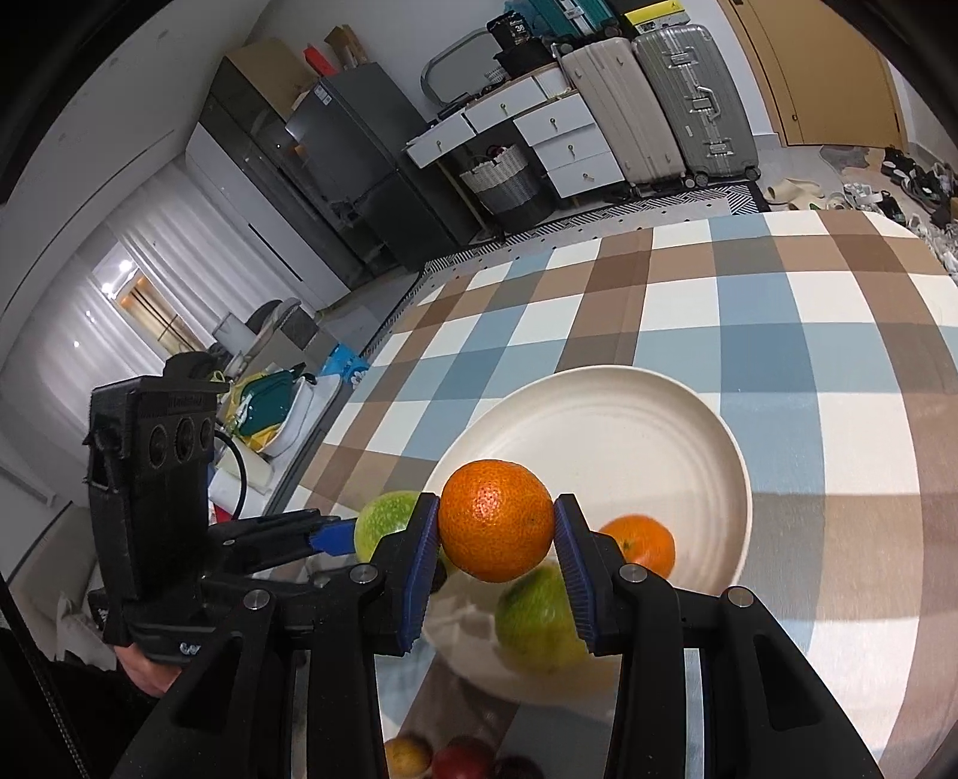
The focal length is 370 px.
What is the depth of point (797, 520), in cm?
13.0
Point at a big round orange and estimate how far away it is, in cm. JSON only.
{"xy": [497, 525], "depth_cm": 10.3}
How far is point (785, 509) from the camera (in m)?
0.137
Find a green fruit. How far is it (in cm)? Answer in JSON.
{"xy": [387, 515], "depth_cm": 15.2}
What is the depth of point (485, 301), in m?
0.435
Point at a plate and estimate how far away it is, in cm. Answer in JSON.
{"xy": [620, 436], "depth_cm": 21.3}
